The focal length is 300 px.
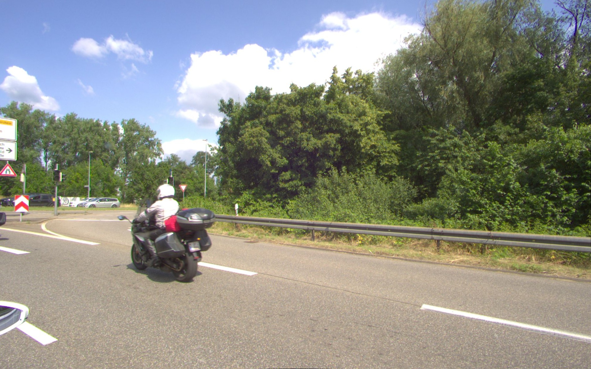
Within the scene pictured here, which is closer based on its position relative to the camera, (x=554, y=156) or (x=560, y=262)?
(x=560, y=262)

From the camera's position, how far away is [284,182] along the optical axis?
22.7 meters

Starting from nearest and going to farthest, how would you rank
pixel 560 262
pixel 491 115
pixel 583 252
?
pixel 583 252 < pixel 560 262 < pixel 491 115

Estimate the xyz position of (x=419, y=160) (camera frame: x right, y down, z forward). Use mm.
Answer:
(8948, -2051, 21859)

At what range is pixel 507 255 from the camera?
7570 mm

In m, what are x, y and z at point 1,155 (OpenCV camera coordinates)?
(-17.74, -2.01, 18.20)

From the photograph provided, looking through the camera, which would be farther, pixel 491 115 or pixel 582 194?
pixel 491 115

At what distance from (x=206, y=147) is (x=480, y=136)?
1130 inches

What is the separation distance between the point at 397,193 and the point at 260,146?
9727 mm

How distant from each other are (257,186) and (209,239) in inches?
869

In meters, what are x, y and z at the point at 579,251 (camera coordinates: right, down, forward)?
(6.03, 1.25, 6.42)

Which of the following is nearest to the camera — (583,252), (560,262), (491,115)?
(583,252)

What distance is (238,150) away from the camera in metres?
27.6

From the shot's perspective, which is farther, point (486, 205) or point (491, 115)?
point (491, 115)

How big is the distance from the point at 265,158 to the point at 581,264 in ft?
55.8

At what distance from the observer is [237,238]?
1153 cm

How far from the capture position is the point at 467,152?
1736 cm

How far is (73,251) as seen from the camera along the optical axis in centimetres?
775

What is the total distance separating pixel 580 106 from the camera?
12.4 m

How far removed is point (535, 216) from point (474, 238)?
13.6 feet

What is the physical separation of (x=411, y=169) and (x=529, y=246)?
1785 cm

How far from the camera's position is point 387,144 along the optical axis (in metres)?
23.8

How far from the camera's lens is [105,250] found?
8.11 m
